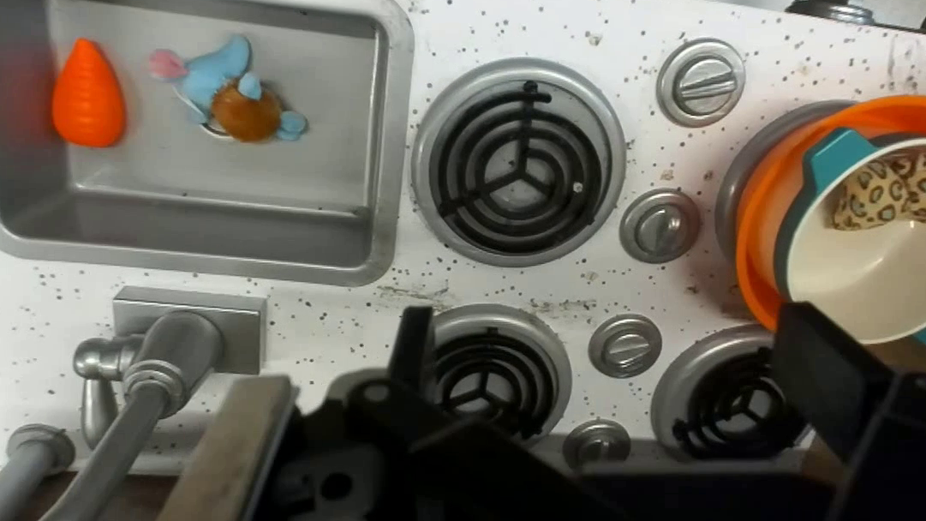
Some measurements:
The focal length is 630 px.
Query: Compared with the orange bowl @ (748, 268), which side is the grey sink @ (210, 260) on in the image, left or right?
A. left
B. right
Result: A.
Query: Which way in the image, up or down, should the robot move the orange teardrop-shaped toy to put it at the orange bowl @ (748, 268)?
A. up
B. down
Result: B.
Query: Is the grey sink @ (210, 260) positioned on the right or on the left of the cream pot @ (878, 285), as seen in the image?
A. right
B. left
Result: B.
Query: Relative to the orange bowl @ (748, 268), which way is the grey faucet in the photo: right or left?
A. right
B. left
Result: B.
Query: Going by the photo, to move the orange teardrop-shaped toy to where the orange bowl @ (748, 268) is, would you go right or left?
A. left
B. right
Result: B.
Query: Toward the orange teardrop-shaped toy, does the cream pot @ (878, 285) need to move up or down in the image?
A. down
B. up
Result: B.
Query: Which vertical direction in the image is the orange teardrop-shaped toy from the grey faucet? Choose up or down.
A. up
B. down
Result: A.
